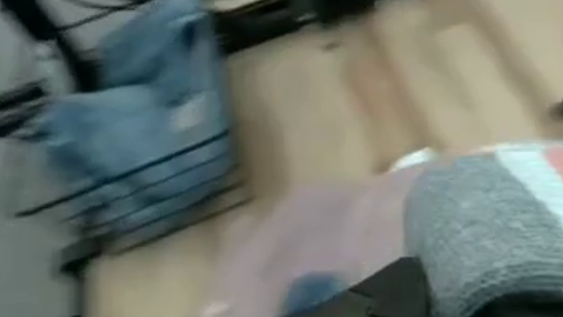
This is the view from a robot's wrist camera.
The scene depth at the surface at (105, 49) is 69.6 cm.
The additional distance from the camera to the surface at (10, 14), beyond the surface at (303, 287), is 19.9 cm.
Relative to the camera, the surface at (313, 59) sits at a depth of 72.7 cm.
The surface at (172, 301) lies at roughly 55.5 cm from the camera.
The distance between the camera and the surface at (472, 29) comes out to 66.4 cm.
From the look of it, the surface at (67, 172) is 58.9 cm from the camera.
The real-world distance between the surface at (313, 59) and the surface at (172, 301) is approximately 35.6 cm.
The distance from the surface at (472, 29) to the surface at (10, 14) is 55.1 cm.
